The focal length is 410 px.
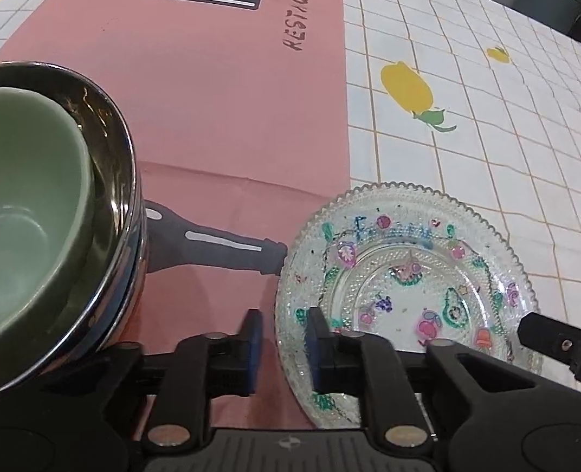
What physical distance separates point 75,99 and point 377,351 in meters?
0.121

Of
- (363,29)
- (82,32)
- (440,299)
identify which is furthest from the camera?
(363,29)

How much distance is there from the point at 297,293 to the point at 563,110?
1.325 ft

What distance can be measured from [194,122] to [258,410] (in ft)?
0.566

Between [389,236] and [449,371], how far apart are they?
0.131 m

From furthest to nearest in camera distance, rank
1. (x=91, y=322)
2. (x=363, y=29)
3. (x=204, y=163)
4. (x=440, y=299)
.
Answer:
(x=363, y=29) → (x=204, y=163) → (x=440, y=299) → (x=91, y=322)

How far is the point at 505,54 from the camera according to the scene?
0.400 meters

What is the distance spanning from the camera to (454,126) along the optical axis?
0.299m

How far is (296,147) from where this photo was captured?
0.819ft

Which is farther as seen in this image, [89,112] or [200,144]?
[200,144]

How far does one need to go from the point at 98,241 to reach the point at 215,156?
0.142m

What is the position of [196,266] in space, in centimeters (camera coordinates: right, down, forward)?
(-4.7, 1.6, 19.8)

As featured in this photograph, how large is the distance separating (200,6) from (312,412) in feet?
1.075

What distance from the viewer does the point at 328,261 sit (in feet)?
0.627

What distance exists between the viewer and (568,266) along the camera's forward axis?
10.06 inches

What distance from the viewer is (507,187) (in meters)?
0.279

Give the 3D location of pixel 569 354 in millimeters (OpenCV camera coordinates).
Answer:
(122, 53, 141)

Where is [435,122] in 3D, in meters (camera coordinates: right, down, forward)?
(0.114, -0.089, 0.295)

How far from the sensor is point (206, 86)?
0.261 metres

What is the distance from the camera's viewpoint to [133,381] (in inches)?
3.18

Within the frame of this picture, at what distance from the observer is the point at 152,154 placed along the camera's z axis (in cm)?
22.5

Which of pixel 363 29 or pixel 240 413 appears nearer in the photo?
pixel 240 413
